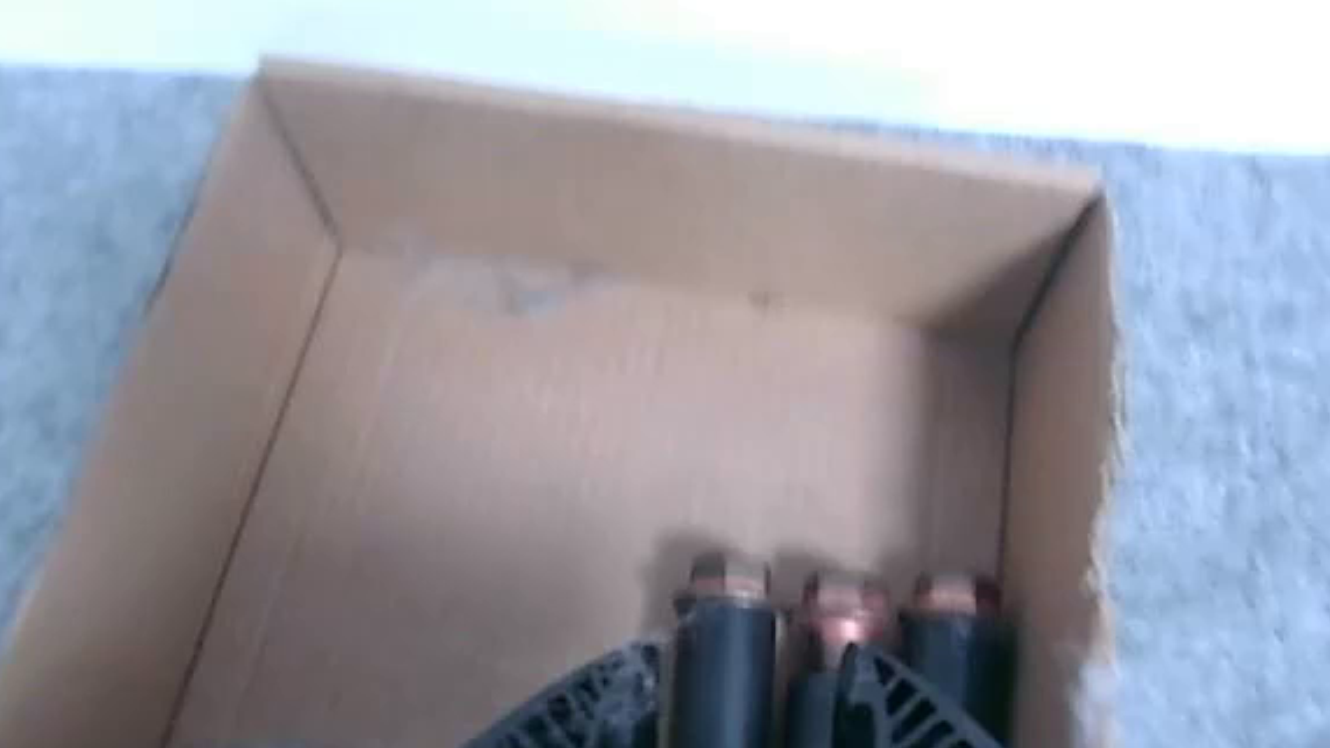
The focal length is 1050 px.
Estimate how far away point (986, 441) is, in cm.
22.3
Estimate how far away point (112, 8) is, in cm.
24.6
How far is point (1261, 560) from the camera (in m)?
0.213
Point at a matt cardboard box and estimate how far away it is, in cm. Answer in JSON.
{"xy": [485, 355], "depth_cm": 23.0}
